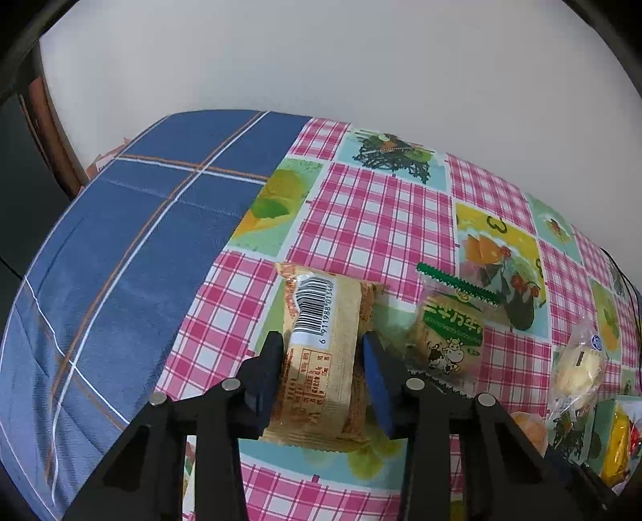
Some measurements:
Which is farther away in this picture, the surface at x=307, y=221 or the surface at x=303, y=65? That's the surface at x=303, y=65.
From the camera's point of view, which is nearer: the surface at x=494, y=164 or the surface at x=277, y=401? The surface at x=277, y=401, I think.
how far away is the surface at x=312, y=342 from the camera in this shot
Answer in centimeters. The depth is 10.0 centimeters.
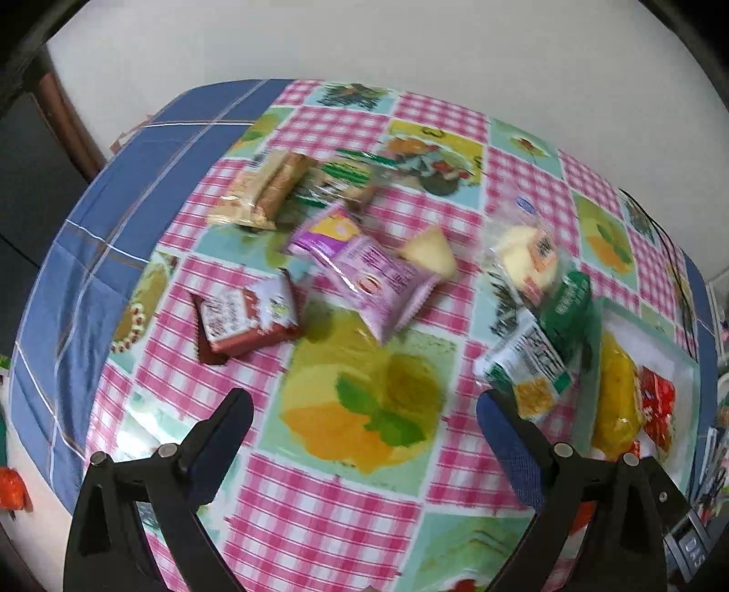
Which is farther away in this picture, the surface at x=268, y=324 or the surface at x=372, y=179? That's the surface at x=372, y=179.
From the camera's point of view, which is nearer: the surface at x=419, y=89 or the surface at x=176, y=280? The surface at x=176, y=280, I think.
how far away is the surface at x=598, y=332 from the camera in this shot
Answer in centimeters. The depth is 17.5 centimeters.
